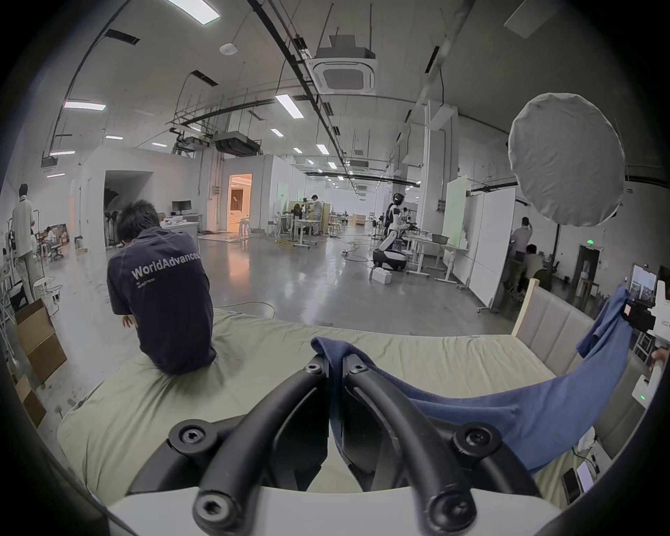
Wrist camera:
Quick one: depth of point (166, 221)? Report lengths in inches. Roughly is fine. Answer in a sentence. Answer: Point (166, 221) is at a depth of 76 in.
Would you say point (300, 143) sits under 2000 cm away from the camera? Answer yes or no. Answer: Yes.
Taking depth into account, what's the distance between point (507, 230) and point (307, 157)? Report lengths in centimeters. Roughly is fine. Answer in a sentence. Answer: The distance separating point (507, 230) and point (307, 157) is roughly 698 cm.
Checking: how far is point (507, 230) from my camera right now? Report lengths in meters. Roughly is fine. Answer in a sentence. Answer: The range from the camera to point (507, 230) is 2.00 m.
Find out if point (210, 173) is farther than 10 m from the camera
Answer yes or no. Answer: No.
